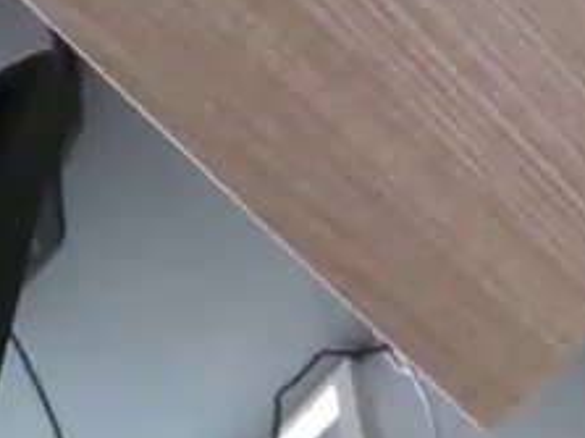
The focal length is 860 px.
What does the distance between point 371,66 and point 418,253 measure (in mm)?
62

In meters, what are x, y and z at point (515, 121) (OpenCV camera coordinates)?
(0.071, -0.031, 0.267)

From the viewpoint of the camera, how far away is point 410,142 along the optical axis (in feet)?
0.879

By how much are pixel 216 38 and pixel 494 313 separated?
0.419 feet

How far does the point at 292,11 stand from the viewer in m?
0.255

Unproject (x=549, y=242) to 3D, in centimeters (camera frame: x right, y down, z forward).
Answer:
(8.4, 0.7, 28.1)

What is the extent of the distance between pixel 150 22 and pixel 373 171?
0.082 m

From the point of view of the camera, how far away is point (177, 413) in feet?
3.489

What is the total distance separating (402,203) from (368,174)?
15mm

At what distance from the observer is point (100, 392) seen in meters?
1.052

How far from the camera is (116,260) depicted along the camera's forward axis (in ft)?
3.341

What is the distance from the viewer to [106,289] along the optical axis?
1.025 metres

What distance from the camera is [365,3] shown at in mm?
255

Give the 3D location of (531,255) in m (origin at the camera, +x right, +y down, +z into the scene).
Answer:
(0.079, 0.012, 0.281)

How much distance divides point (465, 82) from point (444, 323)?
0.080 metres

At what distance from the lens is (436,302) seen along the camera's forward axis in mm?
284

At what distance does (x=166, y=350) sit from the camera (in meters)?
1.046
